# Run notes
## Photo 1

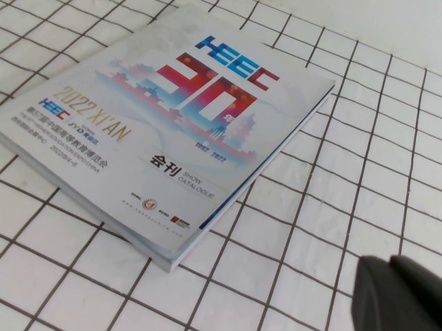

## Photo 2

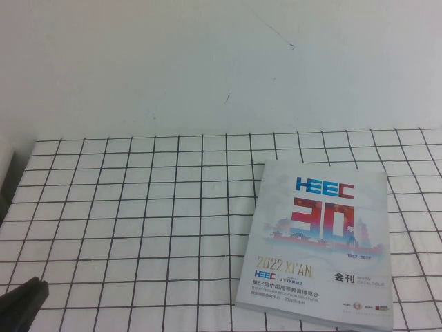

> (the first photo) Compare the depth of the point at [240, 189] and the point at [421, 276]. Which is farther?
The point at [240, 189]
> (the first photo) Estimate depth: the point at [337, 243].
About 37.3 cm
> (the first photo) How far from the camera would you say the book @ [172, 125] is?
About 40.8 cm
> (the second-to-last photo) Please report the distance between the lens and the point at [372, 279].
About 10.1 cm
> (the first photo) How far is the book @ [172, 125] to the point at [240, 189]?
About 9.6 cm
